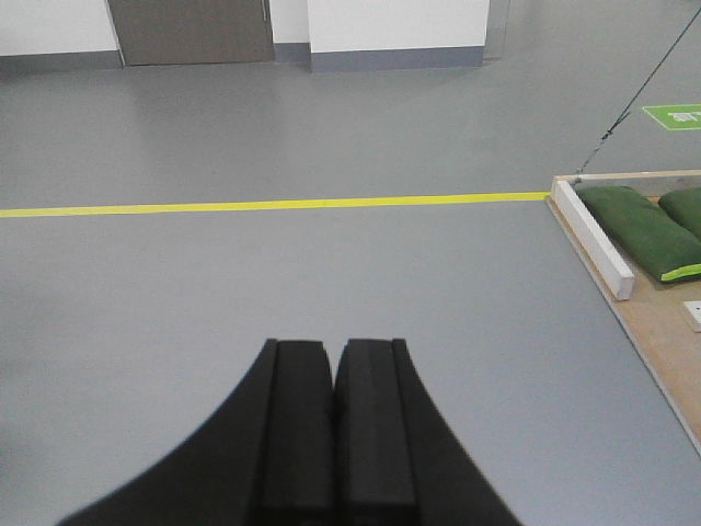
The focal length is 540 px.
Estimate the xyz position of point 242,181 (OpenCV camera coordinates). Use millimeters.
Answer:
(-356, -216, 2051)

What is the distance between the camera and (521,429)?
1.107 meters

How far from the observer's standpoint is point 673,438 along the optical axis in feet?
3.508

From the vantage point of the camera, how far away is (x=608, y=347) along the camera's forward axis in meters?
1.272

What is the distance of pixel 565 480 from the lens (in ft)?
3.331

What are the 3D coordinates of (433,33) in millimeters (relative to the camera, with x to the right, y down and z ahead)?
(517, -1100, 2924)

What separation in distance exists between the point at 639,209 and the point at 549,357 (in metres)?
0.605

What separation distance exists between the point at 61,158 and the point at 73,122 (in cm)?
41.7

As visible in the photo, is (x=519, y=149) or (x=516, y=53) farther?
(x=516, y=53)

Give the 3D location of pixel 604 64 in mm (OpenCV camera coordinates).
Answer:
(1420, -926, 2900)

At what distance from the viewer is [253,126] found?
2.474 meters

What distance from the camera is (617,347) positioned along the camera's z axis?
1271mm

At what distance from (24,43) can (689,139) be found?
3508 millimetres

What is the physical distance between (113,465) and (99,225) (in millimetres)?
970

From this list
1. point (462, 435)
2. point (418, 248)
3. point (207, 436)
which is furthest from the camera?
point (418, 248)

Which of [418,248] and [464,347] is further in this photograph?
[418,248]

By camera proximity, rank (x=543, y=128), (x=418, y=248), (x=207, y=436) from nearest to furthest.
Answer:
1. (x=207, y=436)
2. (x=418, y=248)
3. (x=543, y=128)

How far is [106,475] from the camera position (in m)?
1.074

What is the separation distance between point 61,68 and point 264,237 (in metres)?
2.382

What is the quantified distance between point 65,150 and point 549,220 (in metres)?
1.982

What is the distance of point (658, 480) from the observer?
1004 mm

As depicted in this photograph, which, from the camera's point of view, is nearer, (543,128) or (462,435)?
(462,435)

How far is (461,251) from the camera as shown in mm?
1606
